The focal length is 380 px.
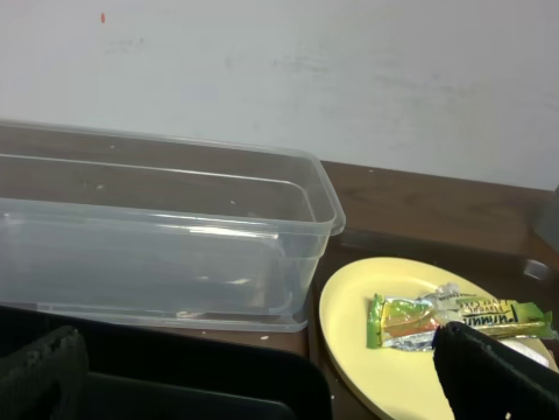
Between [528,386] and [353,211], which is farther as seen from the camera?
[353,211]

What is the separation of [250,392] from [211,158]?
0.210 metres

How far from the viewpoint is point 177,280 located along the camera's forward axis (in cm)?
28.1

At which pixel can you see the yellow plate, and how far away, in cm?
(372, 362), 29.2 cm

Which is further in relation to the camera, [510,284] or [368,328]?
[510,284]

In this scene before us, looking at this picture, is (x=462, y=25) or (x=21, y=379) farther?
(x=462, y=25)

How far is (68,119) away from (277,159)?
38.2 cm

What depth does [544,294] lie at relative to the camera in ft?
1.364

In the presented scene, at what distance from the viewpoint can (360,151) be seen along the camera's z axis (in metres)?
0.617

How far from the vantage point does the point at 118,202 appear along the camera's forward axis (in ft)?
1.255

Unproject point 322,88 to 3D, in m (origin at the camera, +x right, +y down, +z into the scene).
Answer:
(0.062, -0.179, 0.561)

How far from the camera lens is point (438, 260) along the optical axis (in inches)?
16.96

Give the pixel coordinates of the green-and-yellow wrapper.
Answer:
(452, 314)

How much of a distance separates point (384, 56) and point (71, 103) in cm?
46.1

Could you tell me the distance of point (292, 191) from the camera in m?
0.373

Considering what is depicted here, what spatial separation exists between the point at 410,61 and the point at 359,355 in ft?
1.418

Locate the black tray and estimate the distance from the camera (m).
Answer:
(150, 362), 0.242 m

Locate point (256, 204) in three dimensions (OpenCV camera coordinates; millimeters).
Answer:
(-24, -5, 387)

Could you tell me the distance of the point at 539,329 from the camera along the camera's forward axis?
294mm

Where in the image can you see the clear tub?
(104, 222)

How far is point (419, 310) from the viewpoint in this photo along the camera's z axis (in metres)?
0.324
